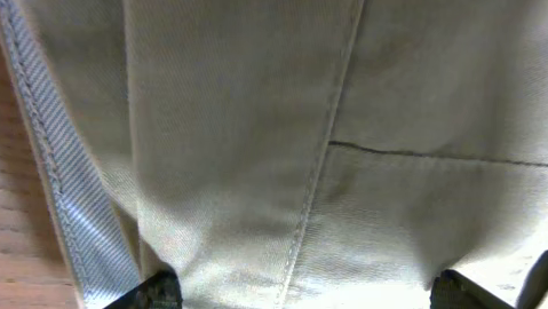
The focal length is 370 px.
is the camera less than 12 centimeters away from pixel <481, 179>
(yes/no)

Yes.

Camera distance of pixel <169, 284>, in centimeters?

Depth: 9.5 centimeters.

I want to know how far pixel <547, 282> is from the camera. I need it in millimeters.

Somewhere near 103 millimeters.

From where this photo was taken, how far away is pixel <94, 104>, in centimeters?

Roughly 7.7 centimeters.

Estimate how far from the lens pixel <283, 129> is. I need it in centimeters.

Approximately 8.0 centimeters.

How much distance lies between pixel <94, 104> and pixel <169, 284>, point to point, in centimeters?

I get 4.7 centimeters.

